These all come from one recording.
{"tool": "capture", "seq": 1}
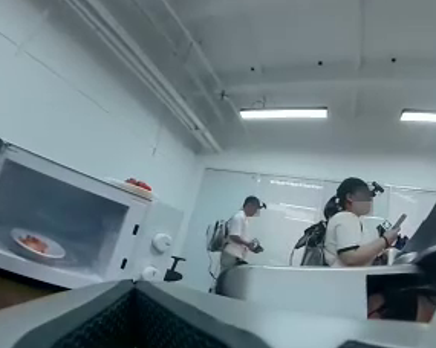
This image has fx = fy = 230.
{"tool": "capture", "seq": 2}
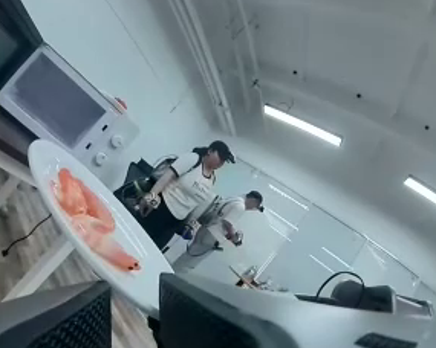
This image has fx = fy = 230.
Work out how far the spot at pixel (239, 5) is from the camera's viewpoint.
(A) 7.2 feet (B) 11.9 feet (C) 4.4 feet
A
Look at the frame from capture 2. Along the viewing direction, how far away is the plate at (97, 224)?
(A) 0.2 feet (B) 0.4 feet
B
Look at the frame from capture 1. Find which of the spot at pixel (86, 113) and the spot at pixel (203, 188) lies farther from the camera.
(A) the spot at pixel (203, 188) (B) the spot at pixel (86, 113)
A
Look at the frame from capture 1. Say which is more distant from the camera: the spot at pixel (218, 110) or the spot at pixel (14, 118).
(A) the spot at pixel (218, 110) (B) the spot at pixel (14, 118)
A
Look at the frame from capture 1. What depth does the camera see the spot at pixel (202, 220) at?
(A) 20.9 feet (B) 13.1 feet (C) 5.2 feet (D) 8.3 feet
B
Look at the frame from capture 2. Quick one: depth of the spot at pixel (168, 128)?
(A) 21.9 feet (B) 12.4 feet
B
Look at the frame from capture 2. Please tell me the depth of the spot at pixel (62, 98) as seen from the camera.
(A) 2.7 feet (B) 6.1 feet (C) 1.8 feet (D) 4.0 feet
C
